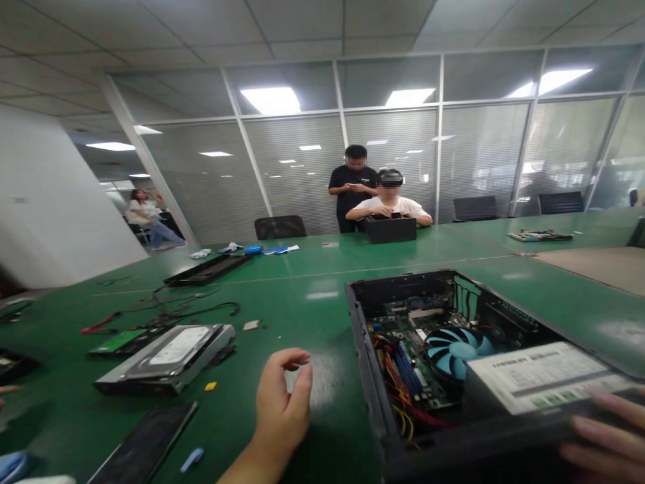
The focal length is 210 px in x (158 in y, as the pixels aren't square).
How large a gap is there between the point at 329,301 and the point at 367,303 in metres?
0.202

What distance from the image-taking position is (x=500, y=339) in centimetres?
28.6

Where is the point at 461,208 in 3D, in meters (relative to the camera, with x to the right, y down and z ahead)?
(1.611, -0.522, 2.225)

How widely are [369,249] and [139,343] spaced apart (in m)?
0.997

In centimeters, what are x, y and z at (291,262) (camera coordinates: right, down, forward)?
(-15.6, 14.9, 116.8)

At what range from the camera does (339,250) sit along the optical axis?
1.259m

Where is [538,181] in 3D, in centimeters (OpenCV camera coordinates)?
(557.6, -210.8, 461.1)

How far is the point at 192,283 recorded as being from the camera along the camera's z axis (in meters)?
1.003

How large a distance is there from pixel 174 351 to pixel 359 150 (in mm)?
2082

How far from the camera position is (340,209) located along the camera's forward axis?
2.323 m

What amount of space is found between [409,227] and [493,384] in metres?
1.159

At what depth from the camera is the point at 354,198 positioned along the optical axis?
2.266 meters

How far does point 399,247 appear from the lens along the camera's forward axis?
1.194 metres

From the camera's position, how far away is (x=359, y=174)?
82.42 inches

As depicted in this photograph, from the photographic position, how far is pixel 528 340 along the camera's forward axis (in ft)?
0.801

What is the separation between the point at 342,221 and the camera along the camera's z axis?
2.365 m

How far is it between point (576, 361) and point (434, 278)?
0.303 m
